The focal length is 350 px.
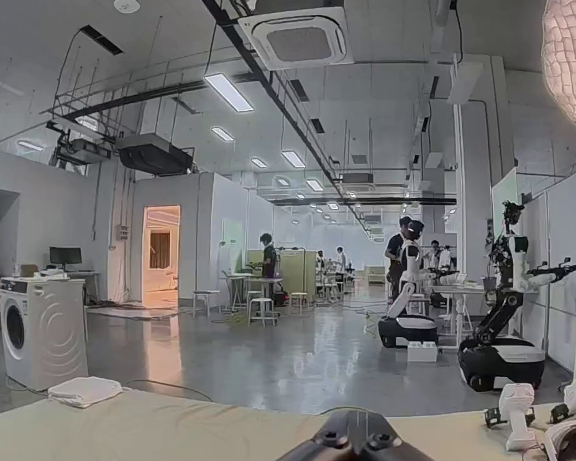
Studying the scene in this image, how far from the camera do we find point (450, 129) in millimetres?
6524

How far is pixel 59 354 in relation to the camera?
7.669ft

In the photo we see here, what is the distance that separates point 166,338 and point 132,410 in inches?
150.00

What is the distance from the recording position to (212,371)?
10.601 ft

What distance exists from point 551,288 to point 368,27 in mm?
5068

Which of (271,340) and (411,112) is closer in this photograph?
(271,340)

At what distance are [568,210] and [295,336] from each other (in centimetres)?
370.0

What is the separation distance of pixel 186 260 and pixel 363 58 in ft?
17.791

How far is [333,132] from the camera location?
26.496 feet

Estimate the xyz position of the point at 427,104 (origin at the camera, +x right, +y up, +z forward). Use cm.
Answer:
(283.1, 272.2, 678.8)

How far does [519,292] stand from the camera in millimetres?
2278

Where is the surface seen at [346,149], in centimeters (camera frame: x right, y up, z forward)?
(130.0, 188.8, 794.6)

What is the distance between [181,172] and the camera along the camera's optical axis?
7661 mm

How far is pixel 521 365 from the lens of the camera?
2.111m

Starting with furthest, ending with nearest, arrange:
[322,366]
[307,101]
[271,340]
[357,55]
[307,101] > [357,55] > [271,340] > [322,366]

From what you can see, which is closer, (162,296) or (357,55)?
(357,55)

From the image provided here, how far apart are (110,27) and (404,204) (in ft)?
22.086

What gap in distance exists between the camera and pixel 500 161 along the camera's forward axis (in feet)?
17.709

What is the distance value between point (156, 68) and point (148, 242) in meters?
3.725

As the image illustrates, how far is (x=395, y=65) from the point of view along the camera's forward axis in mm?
6316

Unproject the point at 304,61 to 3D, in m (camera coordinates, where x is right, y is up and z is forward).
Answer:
(0.114, 1.872, 3.664)

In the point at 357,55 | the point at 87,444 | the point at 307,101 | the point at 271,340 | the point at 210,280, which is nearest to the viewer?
the point at 87,444

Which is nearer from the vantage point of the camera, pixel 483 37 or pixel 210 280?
pixel 483 37
